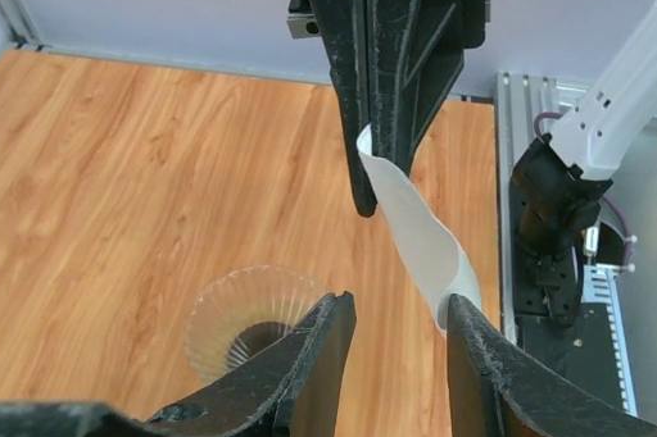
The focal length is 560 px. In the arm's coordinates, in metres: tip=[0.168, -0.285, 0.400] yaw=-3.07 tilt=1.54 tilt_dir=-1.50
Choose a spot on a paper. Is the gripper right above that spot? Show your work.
Paper: at (427, 247)
Going straight down, the gripper lands: below the picture
Offset right in the picture ~ 0.009 m
Offset up in the picture ~ 0.019 m
Picture right, in the arm's axes = (cos(yaw), sin(yaw)) = (cos(-3.07), sin(-3.07)) = (-0.997, -0.072)
Picture up, in the arm's axes = (-sin(yaw), cos(yaw)) = (0.072, -0.997)
Move = offset right * picture right + offset up * picture up = 0.009 * (-0.997, -0.072) + 0.019 * (0.072, -0.997) = (-0.008, -0.020) m
Goal = tip + move = (0.168, -0.285) + (-0.008, -0.020) = (0.160, -0.305) m
Distance to move = sqrt((-0.008)**2 + (-0.020)**2) = 0.022 m
Lined up (within 0.02 m)? 0.022 >= 0.02, so no
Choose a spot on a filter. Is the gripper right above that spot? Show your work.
Filter: at (254, 301)
Going straight down, the gripper lands: below the picture
Offset right in the picture ~ -0.093 m
Offset up in the picture ~ 0.129 m
Picture right, in the arm's axes = (cos(yaw), sin(yaw)) = (cos(-3.07), sin(-3.07)) = (-0.997, -0.072)
Picture up, in the arm's axes = (-sin(yaw), cos(yaw)) = (0.072, -0.997)
Move = offset right * picture right + offset up * picture up = -0.093 * (-0.997, -0.072) + 0.129 * (0.072, -0.997) = (0.102, -0.122) m
Goal = tip + move = (0.168, -0.285) + (0.102, -0.122) = (0.270, -0.407) m
Distance to move = sqrt(0.102**2 + (-0.122)**2) = 0.159 m
Lined up (within 0.02 m)? 0.159 >= 0.02, so no
